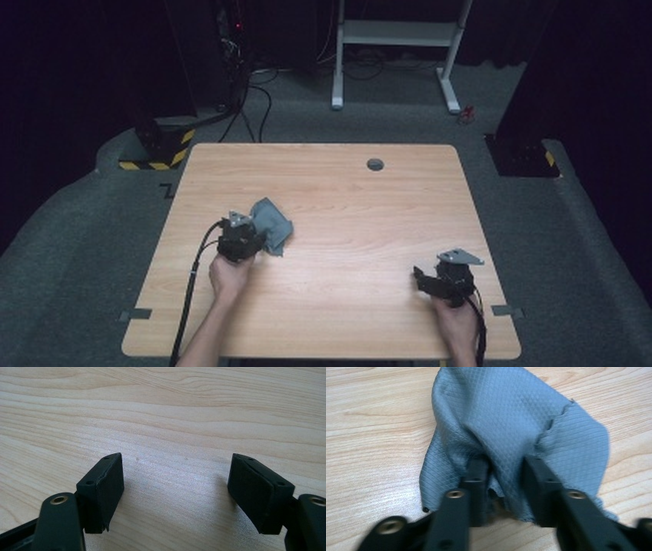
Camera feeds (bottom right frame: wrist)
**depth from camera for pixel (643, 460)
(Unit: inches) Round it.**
approx. 5 in

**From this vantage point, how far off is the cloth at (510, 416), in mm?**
approx. 101 mm

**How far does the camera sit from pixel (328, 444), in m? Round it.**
approx. 0.12 m

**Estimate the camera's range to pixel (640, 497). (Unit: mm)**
approx. 119 mm

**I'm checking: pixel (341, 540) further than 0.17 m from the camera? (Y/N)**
N

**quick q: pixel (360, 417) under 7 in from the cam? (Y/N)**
Y

